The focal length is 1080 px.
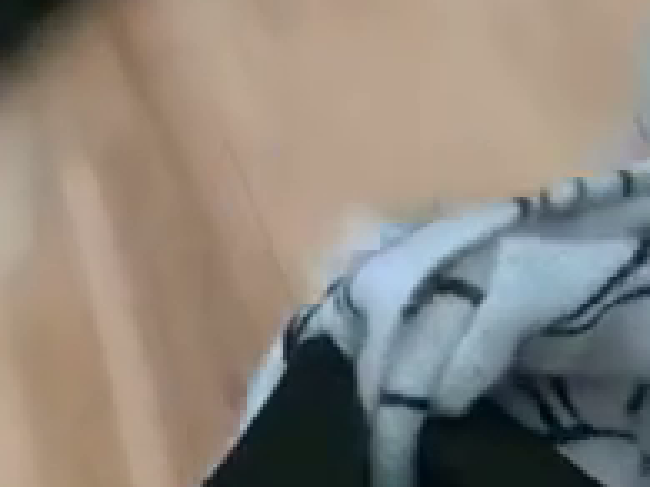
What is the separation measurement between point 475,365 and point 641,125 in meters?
0.245

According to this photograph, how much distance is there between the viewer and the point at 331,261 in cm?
36.3

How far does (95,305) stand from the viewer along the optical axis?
41.8 centimetres

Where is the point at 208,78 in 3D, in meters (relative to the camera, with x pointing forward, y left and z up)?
(0.438, 0.048, 0.068)

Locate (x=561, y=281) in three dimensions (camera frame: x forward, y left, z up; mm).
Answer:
(100, -21, -3)

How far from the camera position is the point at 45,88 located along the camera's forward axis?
50.0 cm

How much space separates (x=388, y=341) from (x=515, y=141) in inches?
10.11

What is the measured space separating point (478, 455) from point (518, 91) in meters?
0.281

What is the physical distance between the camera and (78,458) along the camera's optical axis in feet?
1.274

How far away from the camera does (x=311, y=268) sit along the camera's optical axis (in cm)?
36.7

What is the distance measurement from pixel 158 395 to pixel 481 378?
299 mm

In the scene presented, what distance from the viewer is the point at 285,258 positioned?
1.231 ft

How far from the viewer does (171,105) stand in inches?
17.50

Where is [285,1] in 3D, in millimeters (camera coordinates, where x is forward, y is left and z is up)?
(432, 17, 97)

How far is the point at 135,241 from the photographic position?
16.62 inches

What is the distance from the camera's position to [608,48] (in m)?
0.338
